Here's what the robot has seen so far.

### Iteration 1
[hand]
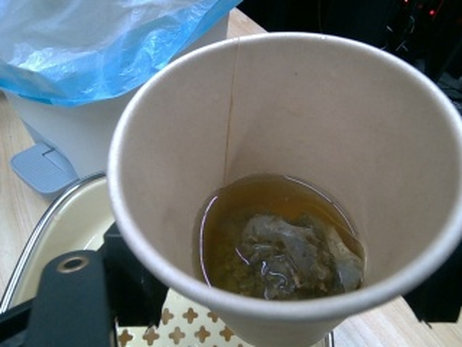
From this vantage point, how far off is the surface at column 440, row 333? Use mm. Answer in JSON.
{"result_mm": 265}
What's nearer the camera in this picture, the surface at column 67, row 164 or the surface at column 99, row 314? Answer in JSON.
{"result": "surface at column 99, row 314"}

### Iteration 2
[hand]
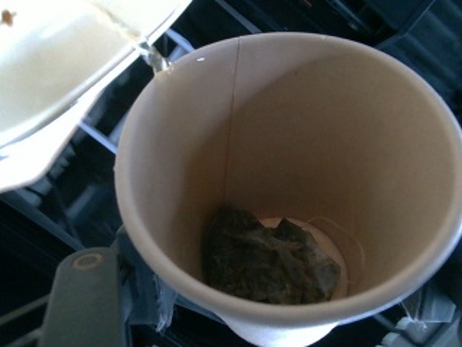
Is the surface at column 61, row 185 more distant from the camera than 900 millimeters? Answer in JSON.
{"result": true}
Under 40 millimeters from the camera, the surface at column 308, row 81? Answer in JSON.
{"result": false}
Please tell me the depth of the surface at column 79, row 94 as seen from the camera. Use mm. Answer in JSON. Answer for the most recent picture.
{"result_mm": 123}
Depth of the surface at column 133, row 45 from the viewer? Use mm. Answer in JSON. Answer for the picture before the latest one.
{"result_mm": 177}

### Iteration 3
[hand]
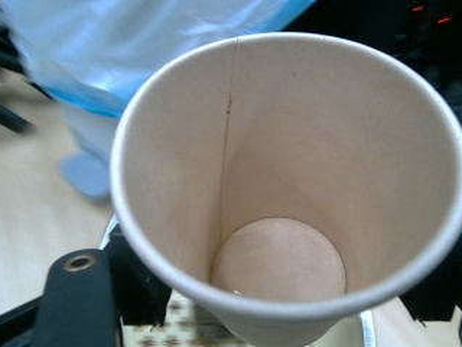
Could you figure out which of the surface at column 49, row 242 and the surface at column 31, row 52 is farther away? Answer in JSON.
{"result": "surface at column 49, row 242"}
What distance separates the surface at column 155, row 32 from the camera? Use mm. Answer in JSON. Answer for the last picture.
{"result_mm": 185}
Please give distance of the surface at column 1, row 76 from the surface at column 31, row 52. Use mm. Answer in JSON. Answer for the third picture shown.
{"result_mm": 332}
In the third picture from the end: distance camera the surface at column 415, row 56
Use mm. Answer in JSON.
{"result_mm": 1803}
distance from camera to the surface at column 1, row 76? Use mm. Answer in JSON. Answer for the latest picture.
{"result_mm": 477}
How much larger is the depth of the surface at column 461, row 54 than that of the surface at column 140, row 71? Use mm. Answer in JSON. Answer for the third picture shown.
{"result_mm": 1431}
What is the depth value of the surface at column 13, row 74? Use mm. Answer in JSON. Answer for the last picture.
{"result_mm": 481}
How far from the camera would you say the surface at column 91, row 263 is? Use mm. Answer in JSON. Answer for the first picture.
{"result_mm": 67}
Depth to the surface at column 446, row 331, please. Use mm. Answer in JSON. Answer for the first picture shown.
{"result_mm": 265}
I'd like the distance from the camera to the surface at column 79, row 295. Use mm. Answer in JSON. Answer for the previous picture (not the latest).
{"result_mm": 57}
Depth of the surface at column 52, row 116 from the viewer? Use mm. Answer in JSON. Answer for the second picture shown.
{"result_mm": 115}
